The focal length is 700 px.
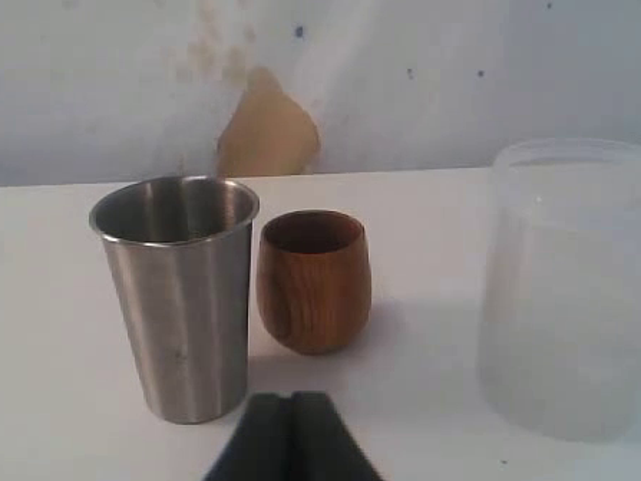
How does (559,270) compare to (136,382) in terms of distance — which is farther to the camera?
(136,382)

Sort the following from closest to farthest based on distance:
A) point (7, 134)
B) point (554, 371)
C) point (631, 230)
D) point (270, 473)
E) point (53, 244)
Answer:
point (270, 473)
point (631, 230)
point (554, 371)
point (53, 244)
point (7, 134)

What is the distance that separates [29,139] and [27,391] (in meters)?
0.370

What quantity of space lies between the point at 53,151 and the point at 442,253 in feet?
1.364

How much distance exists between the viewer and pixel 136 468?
1.220ft

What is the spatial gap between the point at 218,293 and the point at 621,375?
0.210 m

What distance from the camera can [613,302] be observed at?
34.0cm

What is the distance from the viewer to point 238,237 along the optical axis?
350 mm

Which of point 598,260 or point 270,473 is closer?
point 270,473

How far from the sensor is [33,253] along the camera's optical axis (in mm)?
589

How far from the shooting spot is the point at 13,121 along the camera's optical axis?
706 mm

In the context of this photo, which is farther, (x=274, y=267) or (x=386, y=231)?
(x=386, y=231)

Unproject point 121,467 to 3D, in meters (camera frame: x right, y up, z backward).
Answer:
(-0.107, -0.121, -0.373)

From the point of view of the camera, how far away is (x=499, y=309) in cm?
38.2

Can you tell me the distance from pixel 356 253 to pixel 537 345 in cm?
11.8

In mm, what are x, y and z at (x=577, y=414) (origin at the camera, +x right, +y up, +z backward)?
(135, -92, -385)

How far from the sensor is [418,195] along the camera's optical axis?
0.699m

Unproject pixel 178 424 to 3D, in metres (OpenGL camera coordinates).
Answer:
(-0.082, -0.106, -0.404)

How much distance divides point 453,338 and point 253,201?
0.190 m

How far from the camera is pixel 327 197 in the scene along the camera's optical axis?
0.696 metres

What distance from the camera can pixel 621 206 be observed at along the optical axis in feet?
1.116

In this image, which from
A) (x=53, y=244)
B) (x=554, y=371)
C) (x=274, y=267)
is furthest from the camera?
(x=53, y=244)

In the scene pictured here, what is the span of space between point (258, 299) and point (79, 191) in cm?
32.6
